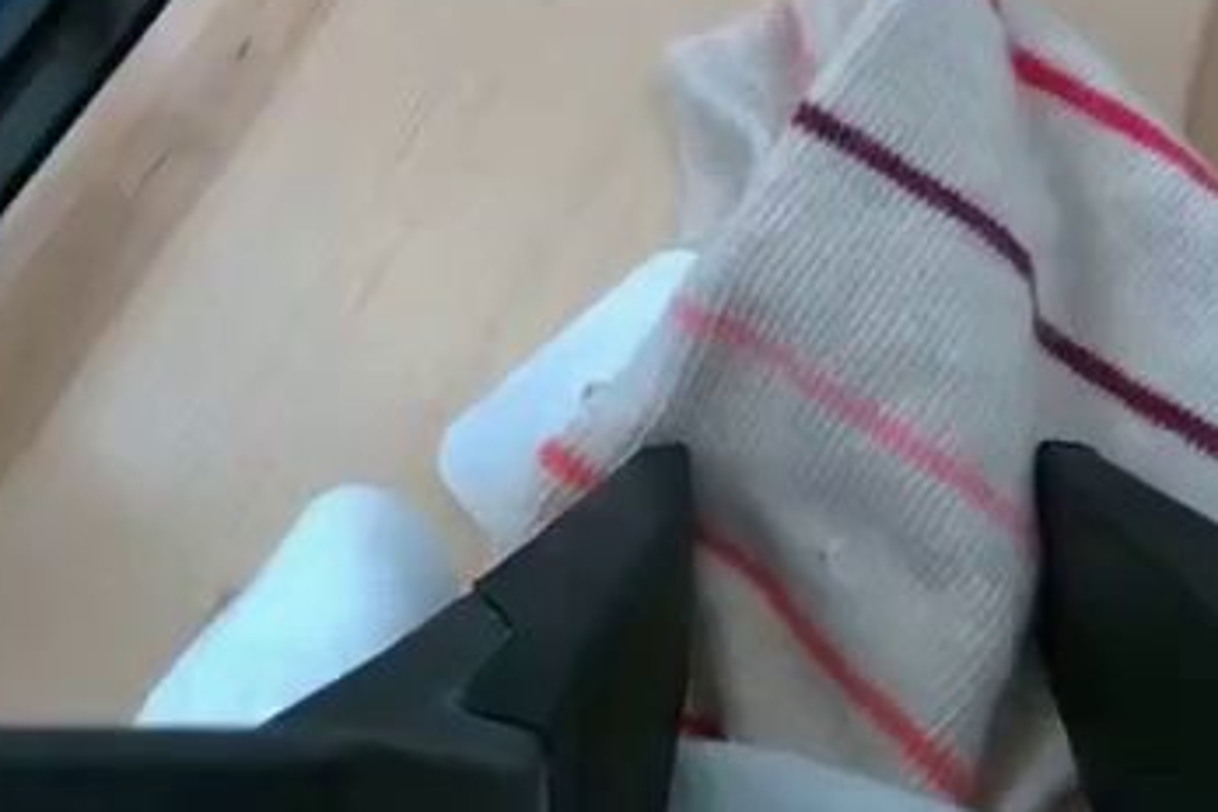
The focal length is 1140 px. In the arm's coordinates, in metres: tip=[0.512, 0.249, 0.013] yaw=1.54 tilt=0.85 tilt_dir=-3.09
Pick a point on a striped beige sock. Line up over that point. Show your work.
Striped beige sock: at (1016, 460)
Going straight down, the gripper lands at: (856, 498)
Offset right in the picture ~ 0.015 m
Offset up in the picture ~ 0.000 m
Picture right, in the arm's axes = (cos(yaw), sin(yaw)) = (cos(1.54), sin(1.54)) = (0.031, 1.000)
Picture up, in the arm's axes = (-sin(yaw), cos(yaw)) = (-1.000, 0.031)
Move = offset right * picture right + offset up * picture up = 0.015 * (0.031, 1.000) + 0.000 * (-1.000, 0.031) = (0.000, 0.015) m
Target = tip + move = (0.512, 0.249) + (0.000, 0.015) = (0.512, 0.264) m
Length of the move = sqrt(0.000**2 + 0.015**2) = 0.015 m
Lined up before moving (within 0.02 m)? 0.015 < 0.02, so yes
